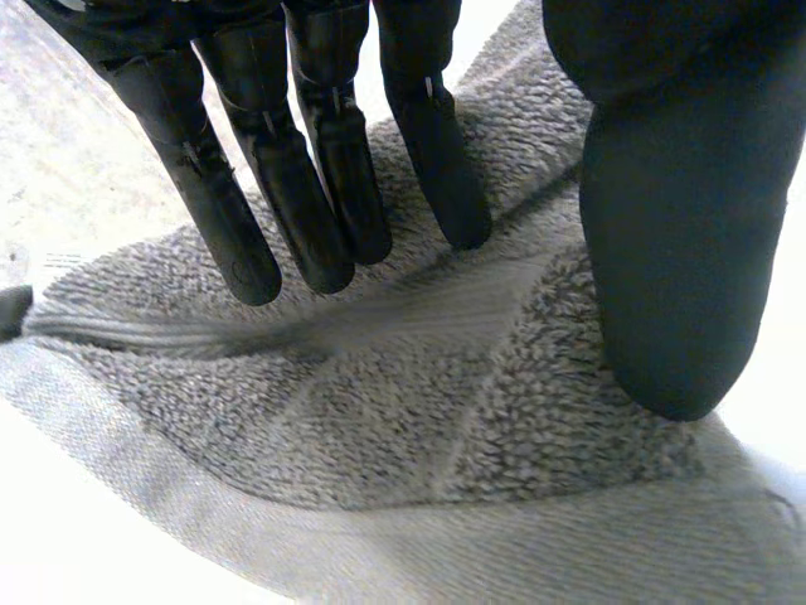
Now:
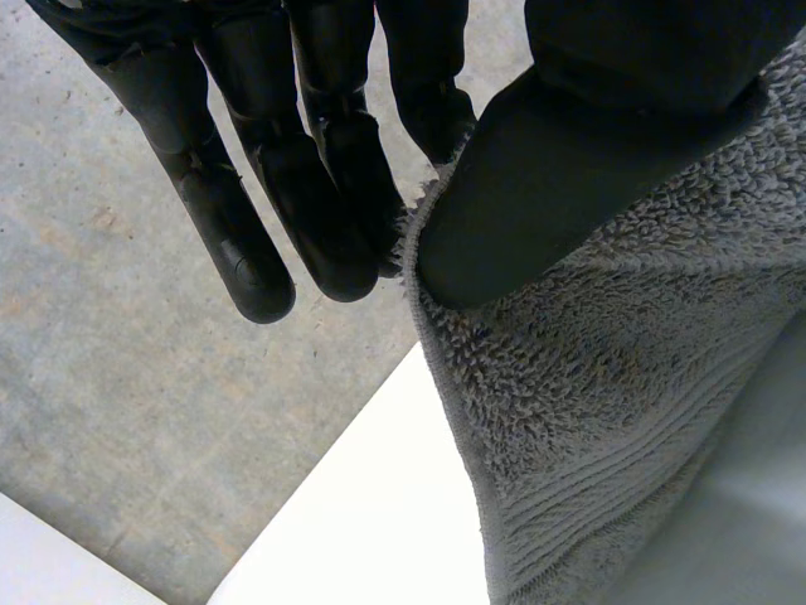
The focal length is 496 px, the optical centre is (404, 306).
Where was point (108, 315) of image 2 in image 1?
out of view
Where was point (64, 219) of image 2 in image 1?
out of view
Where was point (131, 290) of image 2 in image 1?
out of view
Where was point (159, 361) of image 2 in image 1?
out of view
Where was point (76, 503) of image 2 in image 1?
out of view
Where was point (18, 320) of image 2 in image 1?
out of view
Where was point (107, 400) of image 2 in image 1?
out of view
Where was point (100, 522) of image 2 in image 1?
out of view
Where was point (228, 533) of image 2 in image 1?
out of view
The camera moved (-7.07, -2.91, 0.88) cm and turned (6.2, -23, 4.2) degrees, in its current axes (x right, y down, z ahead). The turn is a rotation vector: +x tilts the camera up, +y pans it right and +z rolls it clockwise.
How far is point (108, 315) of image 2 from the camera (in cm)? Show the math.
In image 1: out of view, so can't triangulate
Depth by eye ≈ 61.7 cm
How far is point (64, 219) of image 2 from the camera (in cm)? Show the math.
In image 1: out of view, so can't triangulate
Depth by eye ≈ 60.5 cm
